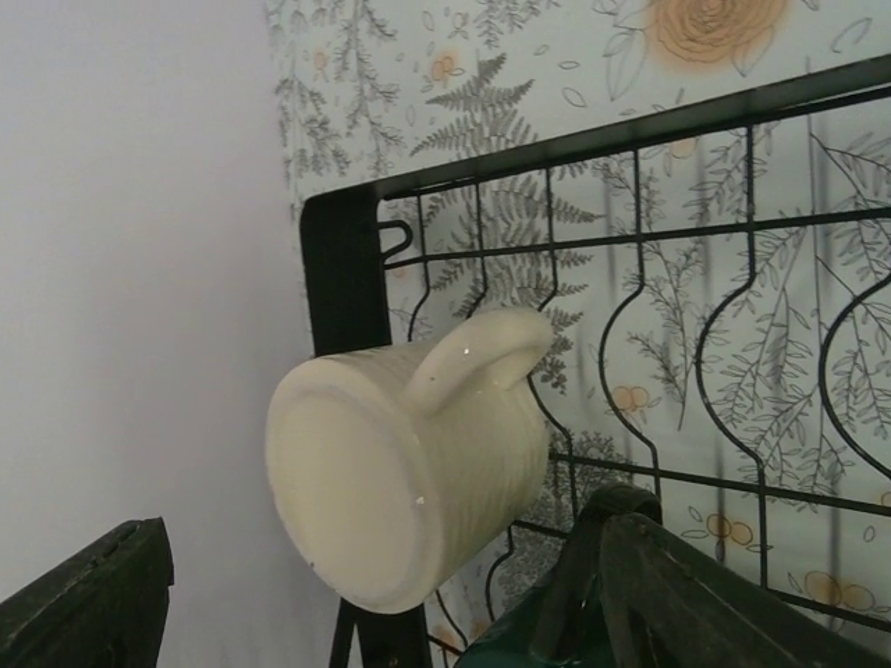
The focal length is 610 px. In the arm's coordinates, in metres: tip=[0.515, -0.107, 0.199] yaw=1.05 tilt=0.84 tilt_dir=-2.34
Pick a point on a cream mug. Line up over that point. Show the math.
Cream mug: at (407, 434)
Spot straight below the gripper: (766, 335)
Gap right in the picture ≈ -0.074 m
Gap up in the picture ≈ -0.028 m
Picture right, in the arm's axes = (cos(yaw), sin(yaw)) = (cos(1.05), sin(1.05)) = (0.498, 0.867)
Picture up, in the arm's axes = (-sin(yaw), cos(yaw)) = (-0.867, 0.498)
Move = gap right · picture right + gap up · picture up = -0.074 · (0.498, 0.867) + (-0.028) · (-0.867, 0.498) = (-0.013, -0.078) m
Target = tip + move = (0.515, -0.107) + (-0.013, -0.078) = (0.502, -0.185) m
Length of the move = √((-0.013)² + (-0.078)²) = 0.079 m
Lined up before moving (within 0.02 m)? 0.079 ≥ 0.02, so no
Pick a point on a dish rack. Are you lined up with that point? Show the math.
Dish rack: at (345, 260)
Spot straight below the gripper: (766, 335)
Gap right in the picture ≈ -0.171 m
Gap up in the picture ≈ 0.016 m
Picture right, in the arm's axes = (cos(yaw), sin(yaw)) = (cos(1.05), sin(1.05)) = (0.498, 0.867)
Picture up, in the arm's axes = (-sin(yaw), cos(yaw)) = (-0.867, 0.498)
Move = gap right · picture right + gap up · picture up = -0.171 · (0.498, 0.867) + 0.016 · (-0.867, 0.498) = (-0.099, -0.140) m
Target = tip + move = (0.515, -0.107) + (-0.099, -0.140) = (0.416, -0.247) m
Length of the move = √((-0.099)² + (-0.140)²) = 0.171 m
Lined up (within 0.02 m)? 0.171 ≥ 0.02, so no
